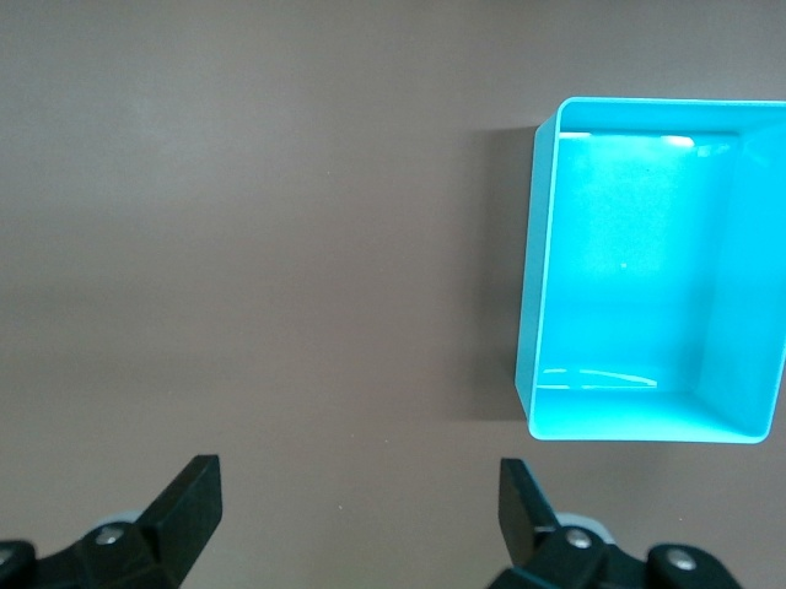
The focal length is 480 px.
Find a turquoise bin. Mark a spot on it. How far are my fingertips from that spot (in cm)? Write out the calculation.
Where the fingertips would meet: pixel (364, 469), depth ≈ 16.4 cm
Turquoise bin: pixel (653, 330), depth ≈ 54.9 cm
Forward = object depth - fingertip depth = 54.9 - 16.4 = 38.5 cm
Right of the fingertips ≈ 31.1 cm
Down from the fingertips ≈ -2.0 cm
Total distance = √(forward² + right² + down²) = √(38.5² + 31.1² + (-2.0)²) = 49.5 cm
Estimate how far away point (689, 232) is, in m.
0.524
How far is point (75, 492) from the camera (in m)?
0.603
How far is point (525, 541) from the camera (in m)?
0.118
